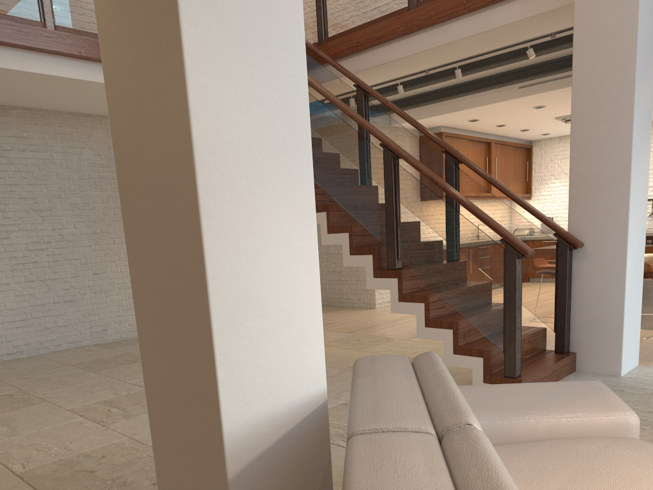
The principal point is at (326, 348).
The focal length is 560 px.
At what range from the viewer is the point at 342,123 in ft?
15.1

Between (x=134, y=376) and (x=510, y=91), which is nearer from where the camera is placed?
(x=134, y=376)

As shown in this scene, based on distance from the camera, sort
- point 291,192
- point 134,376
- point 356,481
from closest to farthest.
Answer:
point 356,481, point 291,192, point 134,376

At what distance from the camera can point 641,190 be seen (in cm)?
427

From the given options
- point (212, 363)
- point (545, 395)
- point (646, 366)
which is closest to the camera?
point (212, 363)

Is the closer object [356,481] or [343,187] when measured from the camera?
[356,481]

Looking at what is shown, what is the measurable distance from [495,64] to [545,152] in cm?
584

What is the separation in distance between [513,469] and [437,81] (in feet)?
19.2

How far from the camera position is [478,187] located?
484 centimetres

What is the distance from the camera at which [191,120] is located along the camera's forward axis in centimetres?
146

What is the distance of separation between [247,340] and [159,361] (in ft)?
1.15

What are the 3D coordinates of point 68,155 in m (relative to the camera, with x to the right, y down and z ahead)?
(-3.15, -2.35, 6.78)

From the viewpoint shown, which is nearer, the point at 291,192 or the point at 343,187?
the point at 291,192

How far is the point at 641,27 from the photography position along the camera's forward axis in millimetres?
3892

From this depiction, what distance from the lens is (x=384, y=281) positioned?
179 inches

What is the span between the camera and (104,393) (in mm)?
4833

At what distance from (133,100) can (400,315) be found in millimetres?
6695

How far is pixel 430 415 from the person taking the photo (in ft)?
5.28

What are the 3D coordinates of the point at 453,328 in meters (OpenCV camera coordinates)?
(0.96, -0.15, 4.19)

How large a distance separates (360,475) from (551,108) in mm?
8451

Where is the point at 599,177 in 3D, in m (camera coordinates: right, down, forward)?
(2.07, -1.30, 4.21)

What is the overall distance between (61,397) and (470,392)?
374 centimetres

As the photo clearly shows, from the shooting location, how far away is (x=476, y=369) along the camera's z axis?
412 cm
